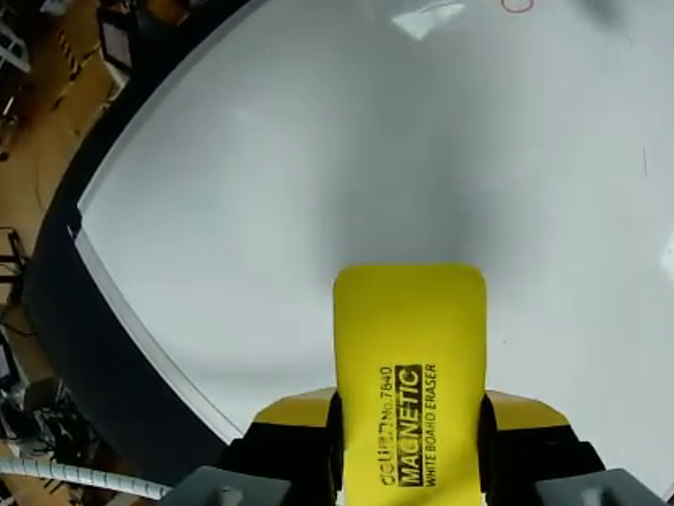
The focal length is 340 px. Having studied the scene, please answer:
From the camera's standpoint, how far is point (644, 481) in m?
0.15

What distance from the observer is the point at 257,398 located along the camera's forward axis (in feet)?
0.66

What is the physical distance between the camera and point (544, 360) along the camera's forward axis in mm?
173

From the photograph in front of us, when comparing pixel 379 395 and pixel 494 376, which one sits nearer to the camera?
pixel 379 395

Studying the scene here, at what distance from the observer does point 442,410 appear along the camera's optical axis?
0.284 feet

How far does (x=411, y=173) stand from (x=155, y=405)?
0.24m

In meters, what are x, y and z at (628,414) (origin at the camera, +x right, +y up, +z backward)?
(0.202, -0.124, -0.158)

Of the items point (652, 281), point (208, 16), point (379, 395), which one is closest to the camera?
point (379, 395)

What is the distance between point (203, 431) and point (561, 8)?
42.4 centimetres

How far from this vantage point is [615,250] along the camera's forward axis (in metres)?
0.17

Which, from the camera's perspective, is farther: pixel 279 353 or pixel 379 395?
pixel 279 353

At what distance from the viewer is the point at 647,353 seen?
15.8cm

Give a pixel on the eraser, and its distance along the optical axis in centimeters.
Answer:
[410, 337], 9.3 centimeters

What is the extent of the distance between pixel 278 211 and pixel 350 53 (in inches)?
4.53

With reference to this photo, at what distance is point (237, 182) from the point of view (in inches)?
8.15

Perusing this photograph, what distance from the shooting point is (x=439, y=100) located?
19.0 centimetres

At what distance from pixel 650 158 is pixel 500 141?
0.422 ft

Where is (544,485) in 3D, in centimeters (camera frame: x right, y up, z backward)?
(3.6, -4.6, -4.5)
